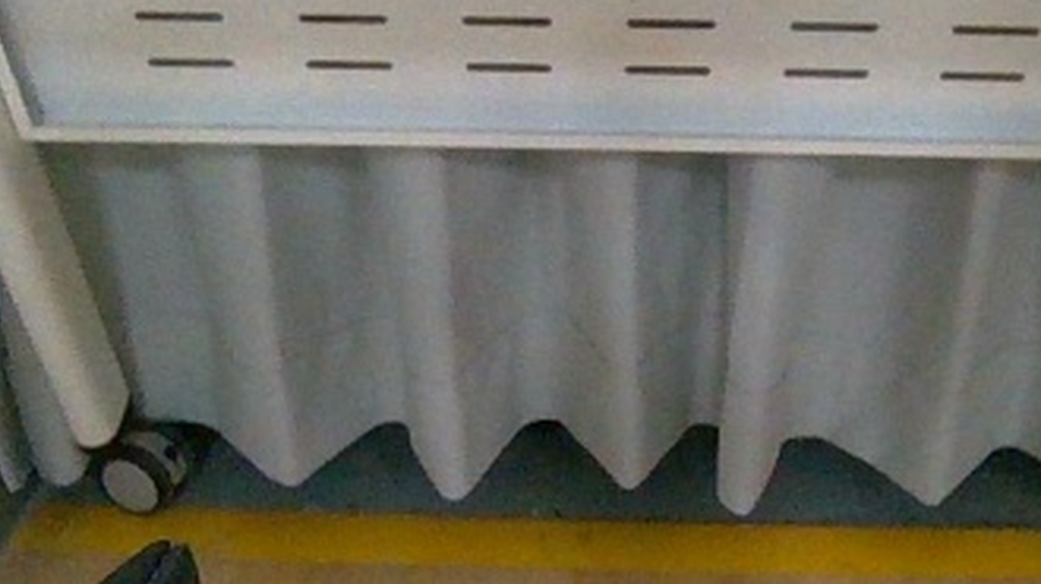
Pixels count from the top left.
> Let me know the depth of the caster @ (x=149, y=459).
888 millimetres from the camera.
> Give your best guess for how wide the caster @ (x=149, y=459) is.
I'd put it at 72 millimetres.
